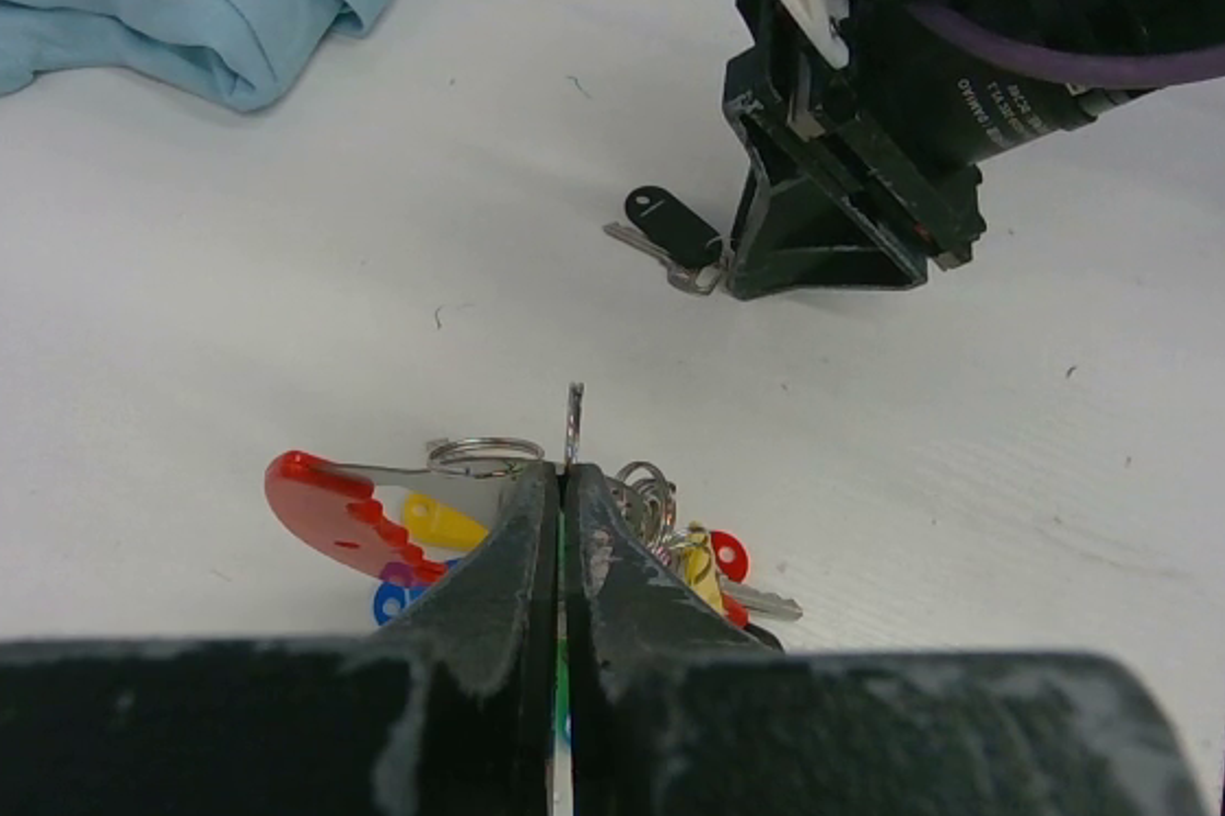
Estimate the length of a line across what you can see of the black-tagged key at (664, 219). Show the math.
Actual size ≈ 4.7 cm
Edges: (633, 193), (715, 263)
Apparent size = √((715 − 633)² + (263 − 193)²) = 108 px
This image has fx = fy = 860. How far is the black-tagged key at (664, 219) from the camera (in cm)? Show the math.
Distance from the camera = focal length × actual size / apparent size = 860 × 4.7 / 108 = 37.4 cm
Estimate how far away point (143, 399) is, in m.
0.317
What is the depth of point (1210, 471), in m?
0.315
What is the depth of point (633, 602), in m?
0.087
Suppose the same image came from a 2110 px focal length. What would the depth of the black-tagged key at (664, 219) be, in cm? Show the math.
Distance from the camera = focal length × actual size / apparent size = 2110 × 4.7 / 108 = 91.8 cm
